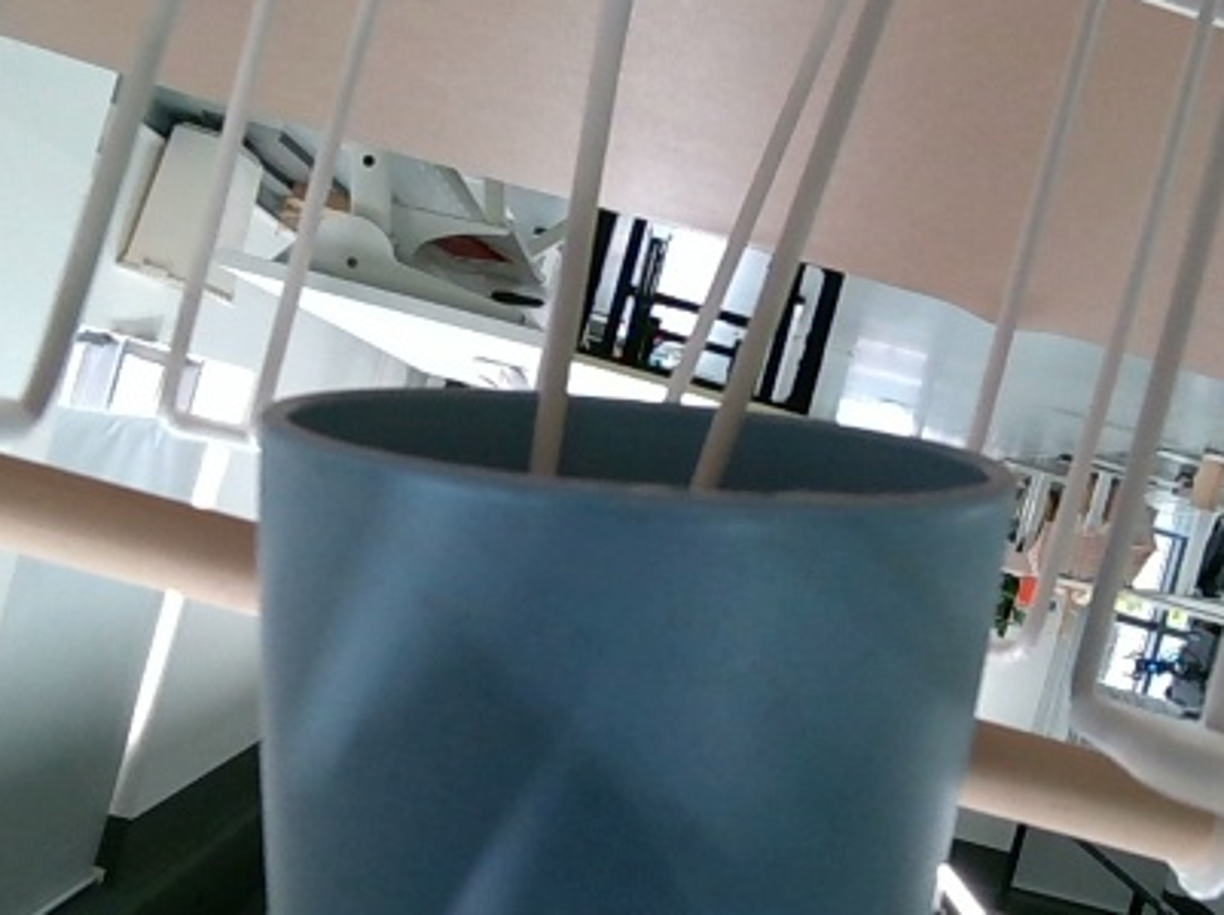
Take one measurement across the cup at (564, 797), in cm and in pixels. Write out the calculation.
Physical size ≈ 7.2 cm
Edge pixels: (267, 797), (953, 797)
Size in pixels = 953 - 267 = 686 px
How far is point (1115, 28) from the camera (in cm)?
28.1
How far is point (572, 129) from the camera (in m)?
0.498
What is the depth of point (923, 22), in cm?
30.8
